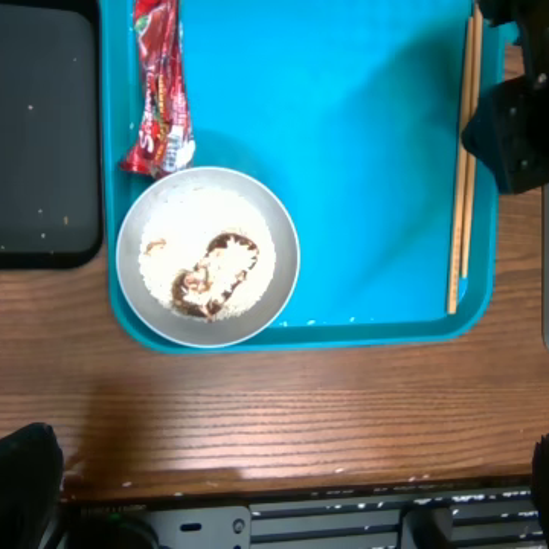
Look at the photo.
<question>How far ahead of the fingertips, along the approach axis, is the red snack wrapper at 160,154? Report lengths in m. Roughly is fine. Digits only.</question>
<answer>0.27</answer>
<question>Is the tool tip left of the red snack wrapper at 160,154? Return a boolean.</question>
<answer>False</answer>
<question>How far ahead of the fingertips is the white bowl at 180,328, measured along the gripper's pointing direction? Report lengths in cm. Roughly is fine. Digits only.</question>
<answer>23</answer>
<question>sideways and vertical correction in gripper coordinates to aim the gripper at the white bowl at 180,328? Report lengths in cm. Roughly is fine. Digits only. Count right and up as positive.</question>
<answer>[-8, -11]</answer>
